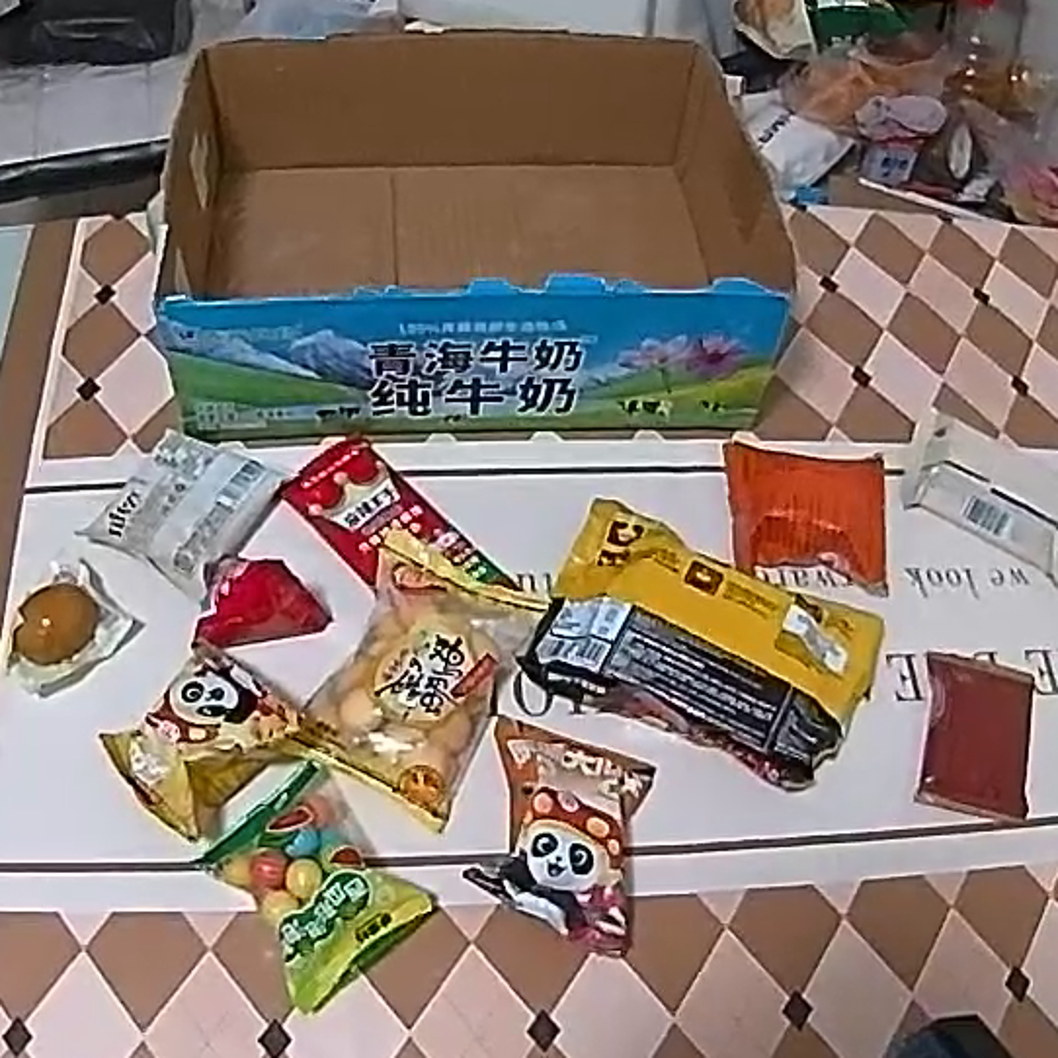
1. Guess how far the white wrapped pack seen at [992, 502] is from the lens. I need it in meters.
0.636 m.
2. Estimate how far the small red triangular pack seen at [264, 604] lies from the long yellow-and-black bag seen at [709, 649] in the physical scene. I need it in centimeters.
22.2 cm.
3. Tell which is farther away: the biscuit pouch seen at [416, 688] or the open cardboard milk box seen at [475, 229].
The open cardboard milk box.
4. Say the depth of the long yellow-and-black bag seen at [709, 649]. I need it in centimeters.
57.1 cm.
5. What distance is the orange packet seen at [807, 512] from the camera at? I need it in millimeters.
628 mm.
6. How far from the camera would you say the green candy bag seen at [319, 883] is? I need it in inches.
21.0 in.
